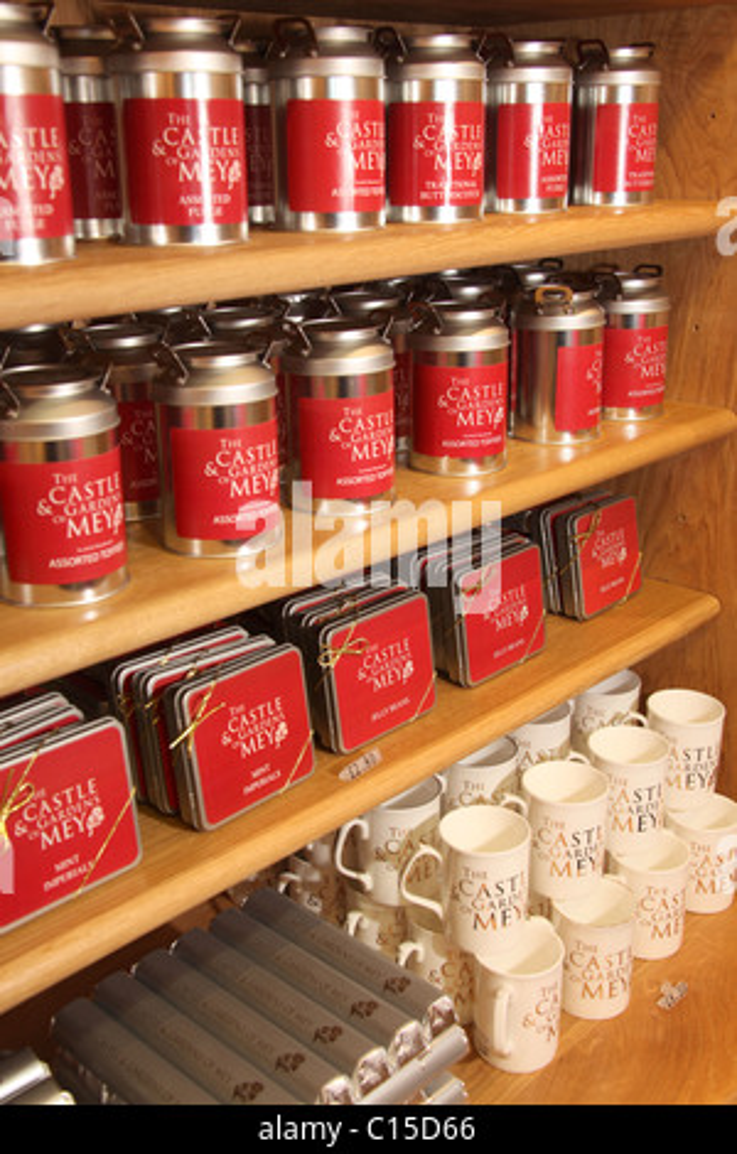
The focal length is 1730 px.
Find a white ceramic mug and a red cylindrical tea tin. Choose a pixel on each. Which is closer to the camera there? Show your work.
White ceramic mug: at (480, 877), depth ≈ 118.5 cm
Red cylindrical tea tin: at (183, 133), depth ≈ 97.7 cm
Compare the depths: 97.7 < 118.5
Answer: red cylindrical tea tin
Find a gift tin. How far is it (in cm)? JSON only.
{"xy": [217, 453], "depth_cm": 102.7}
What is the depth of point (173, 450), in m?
1.036
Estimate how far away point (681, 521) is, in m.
1.494
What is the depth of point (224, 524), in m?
1.045
